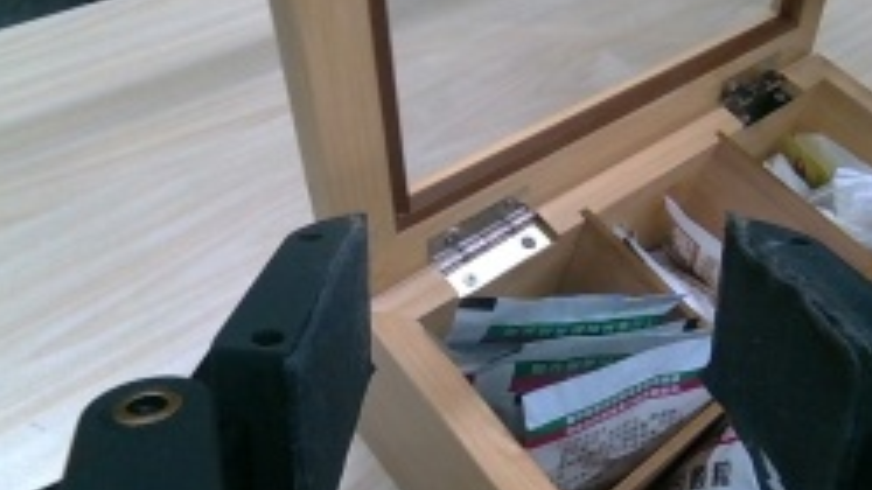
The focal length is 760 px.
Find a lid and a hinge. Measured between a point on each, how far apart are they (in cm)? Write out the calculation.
Lid: pixel (523, 22), depth ≈ 22.2 cm
Hinge: pixel (502, 236), depth ≈ 23.1 cm
Difference in the image plane ≈ 6.3 cm
Depth difference = 23.1 − 22.2 = 0.9 cm
Distance = √(difference in the image plane² + depth difference²) = √(6.3² + 0.9²) = 6.4 cm
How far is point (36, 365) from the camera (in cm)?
26.1
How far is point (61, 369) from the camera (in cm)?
26.2
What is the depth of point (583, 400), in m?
0.19
